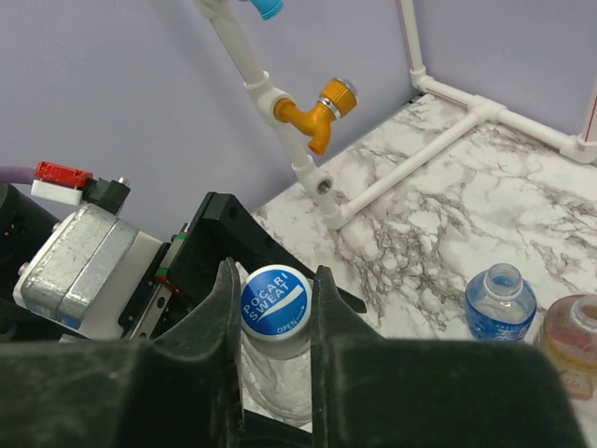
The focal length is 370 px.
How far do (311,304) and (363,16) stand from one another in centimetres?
72.2

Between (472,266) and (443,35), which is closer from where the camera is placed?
(472,266)

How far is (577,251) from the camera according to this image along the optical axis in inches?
19.85

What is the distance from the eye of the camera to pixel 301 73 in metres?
0.69

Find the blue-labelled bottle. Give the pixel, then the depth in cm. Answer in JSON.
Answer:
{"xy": [499, 301], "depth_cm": 32.7}

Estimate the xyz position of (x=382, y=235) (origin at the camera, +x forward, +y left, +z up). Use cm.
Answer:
(63.8, -14.2, -1.6)

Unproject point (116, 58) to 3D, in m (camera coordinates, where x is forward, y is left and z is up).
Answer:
(0.539, 0.276, 0.251)

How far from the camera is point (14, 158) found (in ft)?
1.81

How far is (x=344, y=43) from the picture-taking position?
0.70m

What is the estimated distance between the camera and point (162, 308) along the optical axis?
0.635 feet

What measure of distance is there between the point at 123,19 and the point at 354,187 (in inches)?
18.53

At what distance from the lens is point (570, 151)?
57.3 centimetres

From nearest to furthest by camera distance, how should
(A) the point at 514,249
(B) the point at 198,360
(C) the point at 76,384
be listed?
(C) the point at 76,384, (B) the point at 198,360, (A) the point at 514,249

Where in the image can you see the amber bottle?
(571, 341)

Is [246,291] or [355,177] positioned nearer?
[246,291]

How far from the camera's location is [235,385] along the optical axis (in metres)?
0.09

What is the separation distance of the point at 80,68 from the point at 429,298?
61.4cm

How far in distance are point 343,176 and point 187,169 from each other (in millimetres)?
310

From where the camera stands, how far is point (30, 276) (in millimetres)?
131
